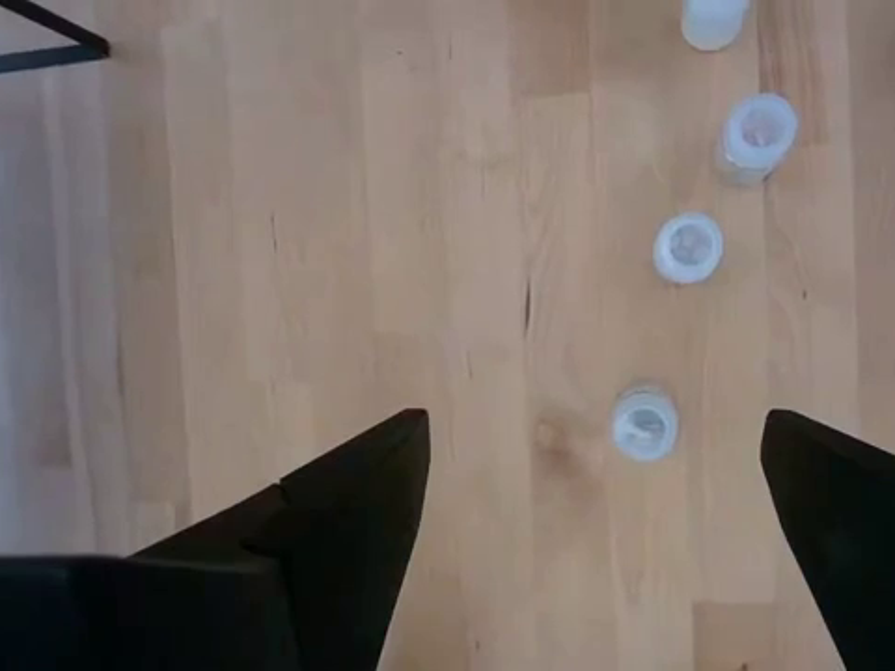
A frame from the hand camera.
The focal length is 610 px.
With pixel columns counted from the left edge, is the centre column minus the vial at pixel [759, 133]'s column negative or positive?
Negative.
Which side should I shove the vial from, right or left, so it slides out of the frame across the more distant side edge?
Right.
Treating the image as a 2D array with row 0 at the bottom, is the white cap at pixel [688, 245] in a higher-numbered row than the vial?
No.
